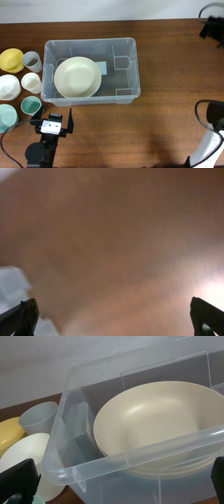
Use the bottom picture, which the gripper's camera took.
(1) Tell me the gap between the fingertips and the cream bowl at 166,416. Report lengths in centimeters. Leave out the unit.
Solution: 25.3
